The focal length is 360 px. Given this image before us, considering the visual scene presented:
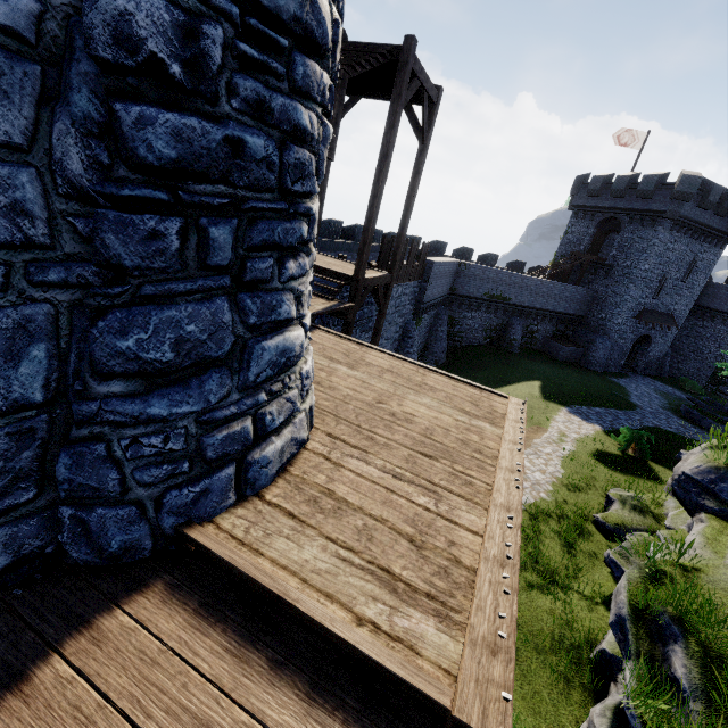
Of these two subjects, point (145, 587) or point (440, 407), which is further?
point (440, 407)

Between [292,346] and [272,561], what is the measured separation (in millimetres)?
1780

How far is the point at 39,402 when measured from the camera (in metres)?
1.98

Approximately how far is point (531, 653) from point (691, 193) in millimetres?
36218

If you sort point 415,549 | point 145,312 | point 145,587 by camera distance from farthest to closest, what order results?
point 415,549 → point 145,587 → point 145,312

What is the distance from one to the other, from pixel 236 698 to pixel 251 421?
1768mm

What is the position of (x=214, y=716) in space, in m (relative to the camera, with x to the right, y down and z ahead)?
(-0.76, 1.79, 1.85)

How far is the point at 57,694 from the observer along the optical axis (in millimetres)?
1796

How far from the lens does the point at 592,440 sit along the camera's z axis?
19141 mm

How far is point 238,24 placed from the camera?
205 cm

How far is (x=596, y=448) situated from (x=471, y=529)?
18696mm

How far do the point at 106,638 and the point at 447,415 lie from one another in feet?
13.9

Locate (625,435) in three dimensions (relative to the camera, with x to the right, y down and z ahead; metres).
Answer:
(13.67, 3.72, 19.06)

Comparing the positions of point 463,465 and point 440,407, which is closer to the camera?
point 463,465

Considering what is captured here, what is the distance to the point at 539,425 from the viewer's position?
2044 centimetres

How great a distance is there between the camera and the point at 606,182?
1372 inches

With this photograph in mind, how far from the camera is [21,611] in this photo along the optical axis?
207 centimetres

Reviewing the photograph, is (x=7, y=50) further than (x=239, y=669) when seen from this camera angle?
No

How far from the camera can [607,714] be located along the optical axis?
6.36 meters

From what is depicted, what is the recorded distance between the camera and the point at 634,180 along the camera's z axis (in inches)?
1288

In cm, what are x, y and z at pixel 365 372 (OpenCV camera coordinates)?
(3, 14, 602)

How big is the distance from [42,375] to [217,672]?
188 centimetres

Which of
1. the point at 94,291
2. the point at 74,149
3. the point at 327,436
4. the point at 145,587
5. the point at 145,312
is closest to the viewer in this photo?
the point at 74,149
